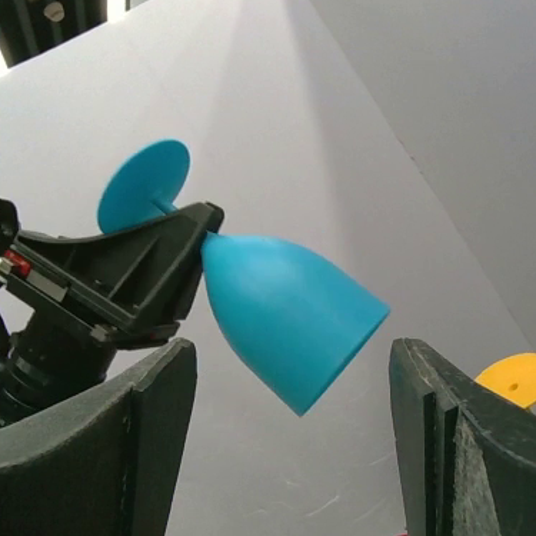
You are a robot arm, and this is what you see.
Give your best guess for how wide the blue cup at pixel (295,318) is.
A grasp on the blue cup at pixel (295,318) requires a jaw opening of about 7 cm.
Estimate the distance from the camera to the blue cup at pixel (295,318).
In this image, the depth of the blue cup at pixel (295,318) is roughly 29 cm.
